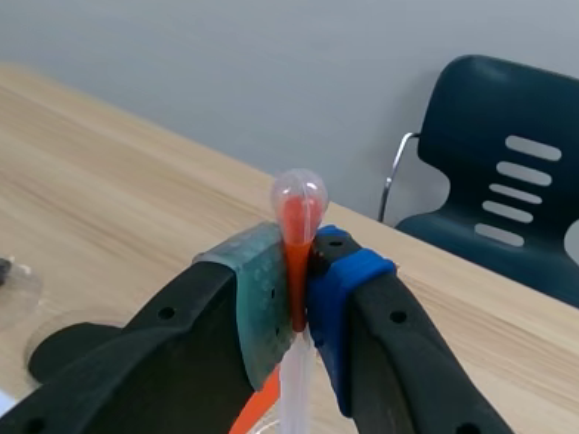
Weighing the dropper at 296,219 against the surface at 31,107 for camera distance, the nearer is the dropper at 296,219.
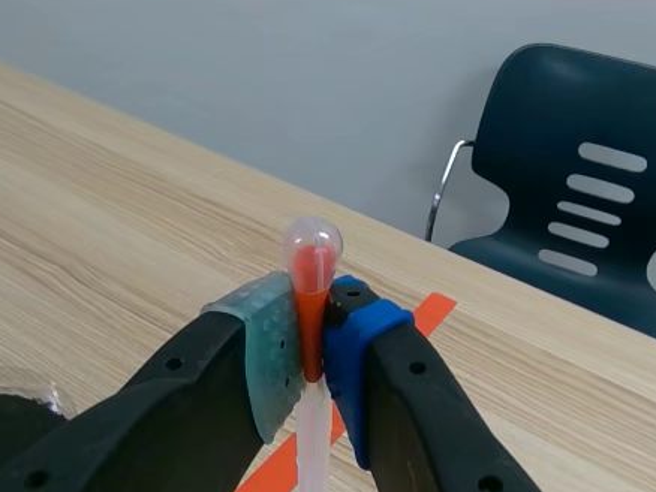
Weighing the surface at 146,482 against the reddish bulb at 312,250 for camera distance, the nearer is the surface at 146,482.
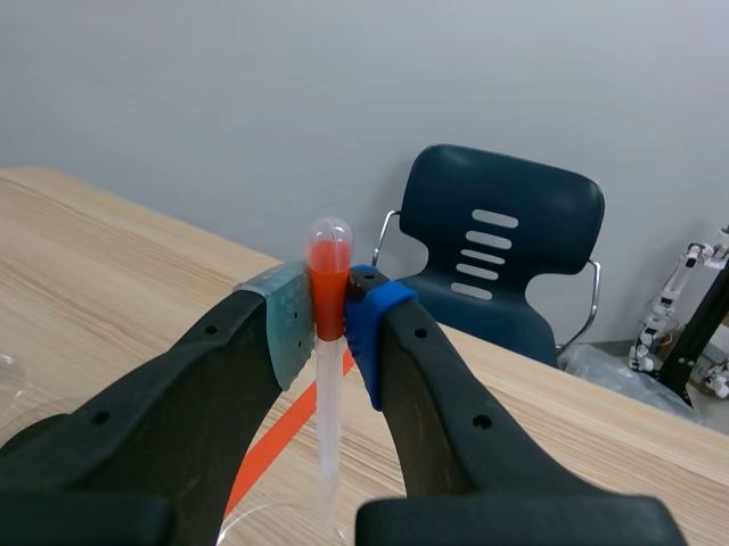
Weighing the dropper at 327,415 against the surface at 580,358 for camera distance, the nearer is the dropper at 327,415.
